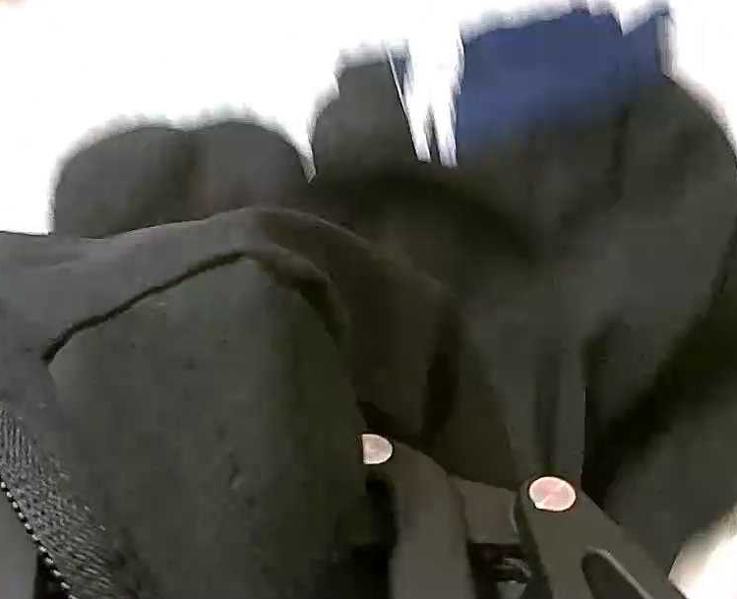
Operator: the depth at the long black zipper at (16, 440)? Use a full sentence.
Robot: From the lens, the long black zipper at (16, 440) is about 0.074 meters away.
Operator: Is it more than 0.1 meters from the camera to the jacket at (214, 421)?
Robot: No.
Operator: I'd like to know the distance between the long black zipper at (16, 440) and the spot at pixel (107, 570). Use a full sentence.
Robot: The straight-line distance between the long black zipper at (16, 440) and the spot at pixel (107, 570) is 0.024 meters.
